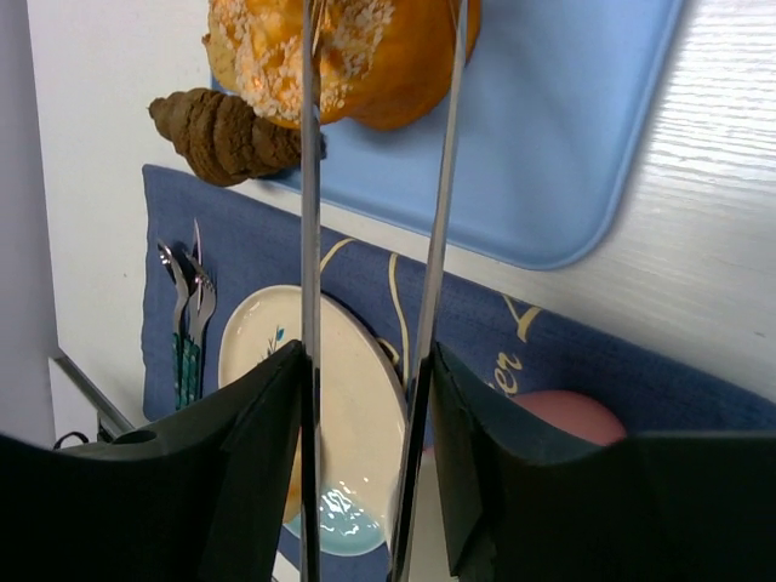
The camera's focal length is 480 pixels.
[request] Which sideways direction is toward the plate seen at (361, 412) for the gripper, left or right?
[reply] left
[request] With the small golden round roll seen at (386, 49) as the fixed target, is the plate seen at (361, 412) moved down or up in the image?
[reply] up
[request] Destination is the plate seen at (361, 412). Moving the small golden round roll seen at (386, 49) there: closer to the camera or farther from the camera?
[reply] farther
